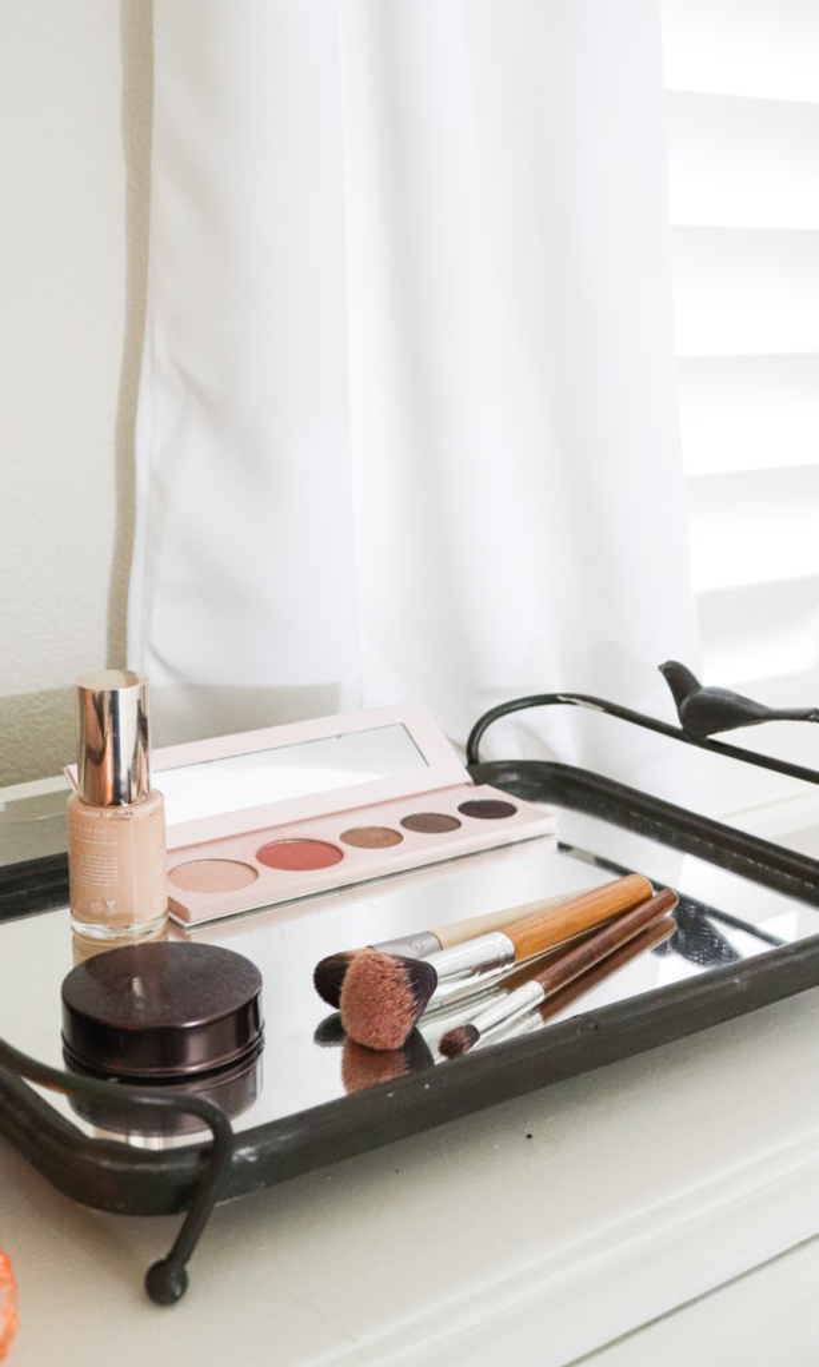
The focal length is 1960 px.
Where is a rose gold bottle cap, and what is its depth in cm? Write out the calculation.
Position in the image: (112, 737)
Endpoints: (112, 670), (114, 805)
Apparent span = sqrt((114 - 112)^2 + (805 - 670)^2) = 135 px
Physical span ≈ 5.3 cm
Depth = focal length * physical span / apparent span = 1960 * 5.3 / 135 = 76.9 cm
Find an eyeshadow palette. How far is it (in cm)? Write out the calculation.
Position in the image: (324, 809)
Endpoints: (74, 781), (552, 813)
Apparent span = sqrt((552 - 74)^2 + (813 - 781)^2) = 479 px
Physical span ≈ 22.5 cm
Depth = focal length * physical span / apparent span = 1960 * 22.5 / 479 = 92.1 cm
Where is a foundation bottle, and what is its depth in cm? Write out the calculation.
Position in the image: (116, 814)
Endpoints: (111, 670), (119, 941)
Apparent span = sqrt((119 - 111)^2 + (941 - 670)^2) = 271 px
Physical span ≈ 10.8 cm
Depth = focal length * physical span / apparent span = 1960 * 10.8 / 271 = 78.1 cm
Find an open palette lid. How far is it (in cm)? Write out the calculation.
Position in the image: (300, 772)
Endpoints: (74, 788), (451, 746)
Apparent span = sqrt((451 - 74)^2 + (788 - 746)^2) = 379 px
Physical span ≈ 18.0 cm
Depth = focal length * physical span / apparent span = 1960 * 18.0 / 379 = 93.1 cm
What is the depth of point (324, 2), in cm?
92.3
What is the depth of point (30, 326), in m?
1.01
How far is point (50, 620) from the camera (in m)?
1.05
